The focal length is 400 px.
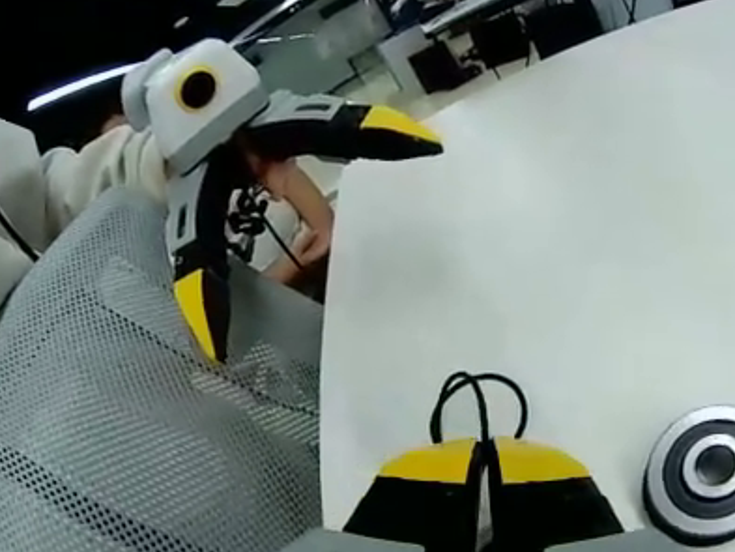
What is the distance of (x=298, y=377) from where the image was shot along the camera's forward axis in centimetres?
25.6

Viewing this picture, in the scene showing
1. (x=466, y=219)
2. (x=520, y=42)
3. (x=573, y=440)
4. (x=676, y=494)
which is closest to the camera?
(x=676, y=494)

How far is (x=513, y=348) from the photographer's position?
0.167 m

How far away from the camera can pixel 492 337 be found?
17.9 cm

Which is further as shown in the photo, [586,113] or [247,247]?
[247,247]

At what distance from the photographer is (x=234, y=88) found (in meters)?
0.218

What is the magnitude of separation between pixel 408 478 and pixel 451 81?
372.4 cm

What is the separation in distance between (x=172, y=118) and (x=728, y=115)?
0.363 metres

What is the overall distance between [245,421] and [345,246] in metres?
0.183

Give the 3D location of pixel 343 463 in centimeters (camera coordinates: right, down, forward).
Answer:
(-1.6, 9.1, 18.0)

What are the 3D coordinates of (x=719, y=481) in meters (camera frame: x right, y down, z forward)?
(0.087, 0.059, 0.063)

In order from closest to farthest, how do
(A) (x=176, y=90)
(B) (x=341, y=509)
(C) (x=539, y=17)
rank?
1. (B) (x=341, y=509)
2. (A) (x=176, y=90)
3. (C) (x=539, y=17)

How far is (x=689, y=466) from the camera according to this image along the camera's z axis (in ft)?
0.236

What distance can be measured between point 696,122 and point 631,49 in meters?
0.229

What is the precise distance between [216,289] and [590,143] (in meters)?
0.264

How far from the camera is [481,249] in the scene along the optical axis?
0.758 ft

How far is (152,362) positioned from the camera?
19.4cm

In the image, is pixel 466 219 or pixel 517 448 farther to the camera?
pixel 466 219

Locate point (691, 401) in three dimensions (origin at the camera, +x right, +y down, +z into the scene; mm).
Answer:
(107, 47, 98)

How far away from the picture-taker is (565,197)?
218 mm

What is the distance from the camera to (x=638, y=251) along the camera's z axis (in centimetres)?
15.6

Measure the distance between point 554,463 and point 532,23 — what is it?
8.716 ft

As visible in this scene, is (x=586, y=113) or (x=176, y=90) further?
(x=586, y=113)
